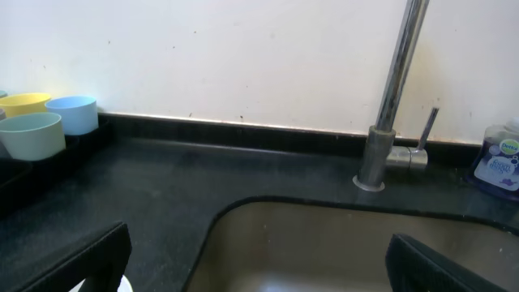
Prompt: If you rotated the image a full 360 degrees, which side of the soap bottle near (495,169) would the faucet be on, left or right?
Response: Left

Prompt: If this image were projected onto a thin screen and watched from behind the screen, would the soap bottle near (495,169) appear to the left or right of the faucet?
Response: Left

